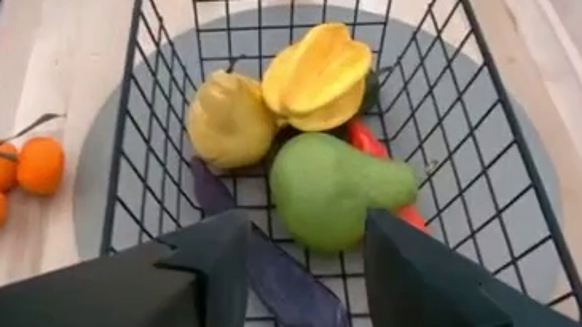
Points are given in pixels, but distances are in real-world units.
Please estimate how far the spot at (278, 131) lies from the spot at (8, 211). No need to be exact.
About 22 cm apart.
Need the farther of the spot at (445, 295) and the spot at (401, 206) from the camera.
The spot at (401, 206) sits farther back.
How far is the spot at (204, 47) from me, looking through this camera? No need to be exact.
It's 48 cm away.
Could you check if the spot at (278, 131) is closer to the camera than 50 cm?
yes
From where this photo was taken, how far away is the spot at (8, 211)? No need to be exact.
About 38 cm.
If you stretched a string from the spot at (445, 295) straight to the spot at (401, 206), how long would it be? No need to be exact.
It's about 27 cm.
